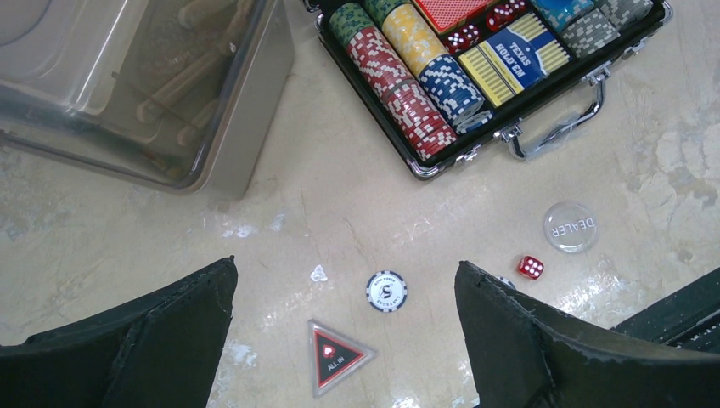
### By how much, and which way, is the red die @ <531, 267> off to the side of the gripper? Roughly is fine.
Right 0.16 m

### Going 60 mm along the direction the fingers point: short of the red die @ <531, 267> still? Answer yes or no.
Yes

